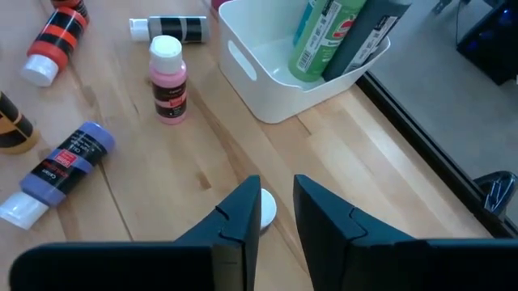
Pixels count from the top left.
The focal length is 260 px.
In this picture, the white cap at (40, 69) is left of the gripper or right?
left
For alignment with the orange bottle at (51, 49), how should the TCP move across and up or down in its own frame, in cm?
left by 23.0 and up by 5.1
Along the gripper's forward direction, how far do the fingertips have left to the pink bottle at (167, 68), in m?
0.142
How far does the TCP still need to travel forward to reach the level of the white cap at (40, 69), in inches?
7.1
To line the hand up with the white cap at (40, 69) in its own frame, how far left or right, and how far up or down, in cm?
left by 23.3 and up by 3.3
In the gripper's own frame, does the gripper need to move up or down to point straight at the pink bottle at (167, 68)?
up
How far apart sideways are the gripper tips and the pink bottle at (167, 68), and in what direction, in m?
left by 0.089
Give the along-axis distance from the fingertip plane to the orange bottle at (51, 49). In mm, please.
198
